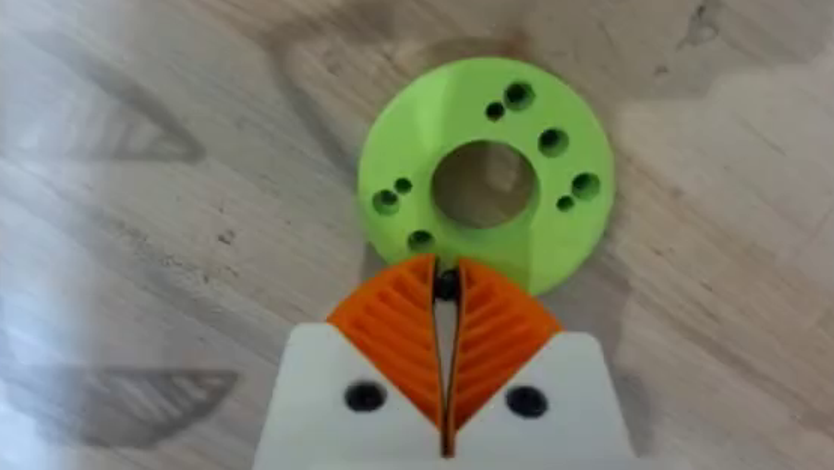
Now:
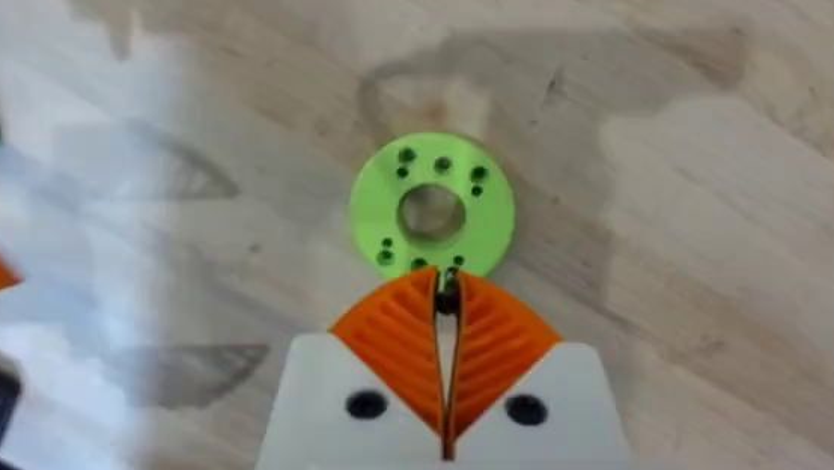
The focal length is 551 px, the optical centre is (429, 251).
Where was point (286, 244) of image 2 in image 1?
[272, 234]
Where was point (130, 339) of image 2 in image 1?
[42, 355]
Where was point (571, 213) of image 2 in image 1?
[698, 211]
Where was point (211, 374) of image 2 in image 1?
[159, 407]
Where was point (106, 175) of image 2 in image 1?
[1, 116]
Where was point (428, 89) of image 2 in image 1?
[504, 7]
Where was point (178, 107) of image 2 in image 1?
[111, 15]
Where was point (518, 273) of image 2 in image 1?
[606, 292]
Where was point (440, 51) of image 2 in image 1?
out of view
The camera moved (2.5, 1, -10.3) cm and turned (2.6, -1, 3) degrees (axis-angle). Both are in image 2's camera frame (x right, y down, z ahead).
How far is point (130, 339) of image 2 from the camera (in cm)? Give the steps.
Same point in image 1: (42, 355)
Lens distortion: small
With the camera's turn undone = (42, 355) rotated by (-2.6, 1, -3) degrees = (59, 400)
Shift in x = 59 − 130 = -71 px
Pixels from centre = 59 − 429 = -370 px
Depth = (focal length × move right − pixels from centre × move ahead) ÷ shift = (551 × 2.5 − (-370) × (-10.3)) ÷ (-71) = (1377.5 − 3811) ÷ (-71) = -2433.5 ÷ (-71) = 34.3 cm
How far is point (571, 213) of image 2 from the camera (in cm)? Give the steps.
Same point in image 1: (698, 211)
Lens distortion: small
With the camera's turn undone = (698, 211) rotated by (-2.6, 1, -3) degrees = (707, 221)
Shift in x = 707 − 571 = 136 px
Pixels from centre = 707 − 429 = 278 px
Depth = (focal length × move right − pixels from centre × move ahead) ÷ shift = (551 × 2.5 − 278 × (-10.3)) ÷ 136 = (1377.5 − (-2863.4)) ÷ 136 = 4240.9 ÷ 136 = 31.2 cm
